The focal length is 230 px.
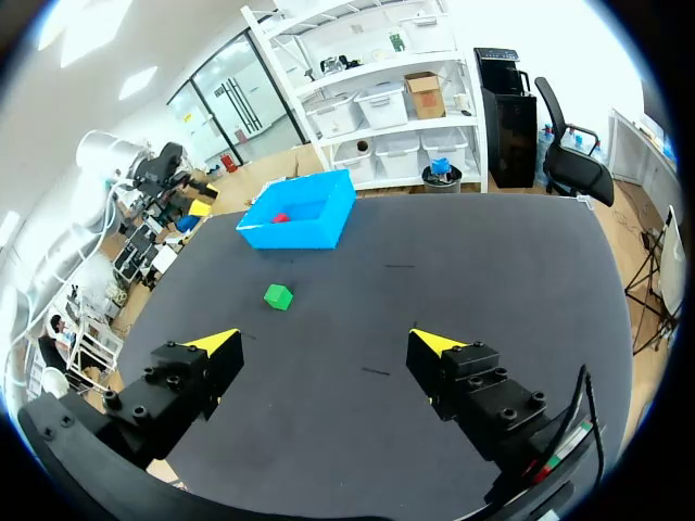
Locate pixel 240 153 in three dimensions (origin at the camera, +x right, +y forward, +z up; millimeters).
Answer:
(-1766, 3762, 1880)

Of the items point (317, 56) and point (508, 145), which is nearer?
point (508, 145)

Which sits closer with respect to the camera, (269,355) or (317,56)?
(269,355)

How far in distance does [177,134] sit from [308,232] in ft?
17.895

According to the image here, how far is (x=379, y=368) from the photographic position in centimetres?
24.7

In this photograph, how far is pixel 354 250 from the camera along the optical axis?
0.397 meters

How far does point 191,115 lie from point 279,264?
15.896ft

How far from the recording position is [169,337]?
0.428 meters

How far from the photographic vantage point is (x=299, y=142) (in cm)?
336.5

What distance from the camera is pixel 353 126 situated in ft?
4.206

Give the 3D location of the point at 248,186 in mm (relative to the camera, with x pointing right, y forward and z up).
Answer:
(-1213, 2964, 948)

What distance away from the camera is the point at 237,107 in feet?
10.060

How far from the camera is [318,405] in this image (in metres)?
0.238

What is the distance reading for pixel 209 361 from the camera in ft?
0.222

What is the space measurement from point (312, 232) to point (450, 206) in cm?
25.6

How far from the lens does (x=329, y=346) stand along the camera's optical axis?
29.2 centimetres

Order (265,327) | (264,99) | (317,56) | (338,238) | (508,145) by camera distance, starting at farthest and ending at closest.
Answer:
(264,99), (317,56), (508,145), (338,238), (265,327)

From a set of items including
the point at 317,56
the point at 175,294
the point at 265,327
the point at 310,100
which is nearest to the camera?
the point at 265,327

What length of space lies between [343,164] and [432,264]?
1400 mm

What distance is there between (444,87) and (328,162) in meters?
1.065

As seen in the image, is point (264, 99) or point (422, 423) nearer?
point (422, 423)

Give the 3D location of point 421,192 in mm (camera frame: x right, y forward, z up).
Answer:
(620, 1519, 436)

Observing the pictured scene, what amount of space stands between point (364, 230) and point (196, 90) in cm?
464.9
